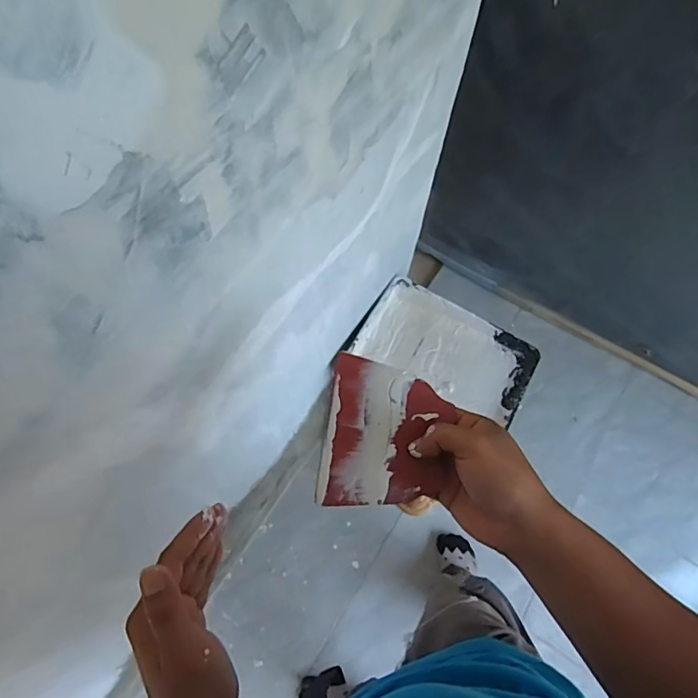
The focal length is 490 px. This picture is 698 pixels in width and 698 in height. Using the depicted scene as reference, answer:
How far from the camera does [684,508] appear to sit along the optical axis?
1361 mm

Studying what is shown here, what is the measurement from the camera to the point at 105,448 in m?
0.43

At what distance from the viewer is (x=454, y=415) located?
0.41 m

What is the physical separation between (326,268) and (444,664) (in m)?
0.48

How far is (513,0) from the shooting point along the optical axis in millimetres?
764

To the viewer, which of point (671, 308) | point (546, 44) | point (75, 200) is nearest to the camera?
point (75, 200)

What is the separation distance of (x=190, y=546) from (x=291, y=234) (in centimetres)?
30.5

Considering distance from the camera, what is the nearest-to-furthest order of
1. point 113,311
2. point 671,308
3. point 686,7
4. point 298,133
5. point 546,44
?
point 113,311
point 298,133
point 686,7
point 546,44
point 671,308

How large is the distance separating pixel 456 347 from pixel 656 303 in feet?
1.99

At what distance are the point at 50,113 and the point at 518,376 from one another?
0.94 m

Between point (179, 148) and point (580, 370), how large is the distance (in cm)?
145.1

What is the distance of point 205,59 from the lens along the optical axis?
29.1 centimetres

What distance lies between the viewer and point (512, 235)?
130.3 centimetres

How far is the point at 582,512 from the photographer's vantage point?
4.441 ft

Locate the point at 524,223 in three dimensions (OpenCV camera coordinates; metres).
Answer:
(0.446, -0.320, 1.242)

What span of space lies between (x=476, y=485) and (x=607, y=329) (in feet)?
4.23

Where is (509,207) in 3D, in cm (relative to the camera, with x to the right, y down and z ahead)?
(40.0, -35.3, 121.8)

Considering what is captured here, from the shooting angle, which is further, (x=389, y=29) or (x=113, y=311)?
(x=389, y=29)

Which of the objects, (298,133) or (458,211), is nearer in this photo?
(298,133)

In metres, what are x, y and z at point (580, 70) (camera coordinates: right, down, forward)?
(0.374, -0.450, 0.787)

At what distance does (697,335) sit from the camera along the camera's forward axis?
125.5 centimetres

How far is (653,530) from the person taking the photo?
134.2 centimetres

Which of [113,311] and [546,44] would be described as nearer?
[113,311]
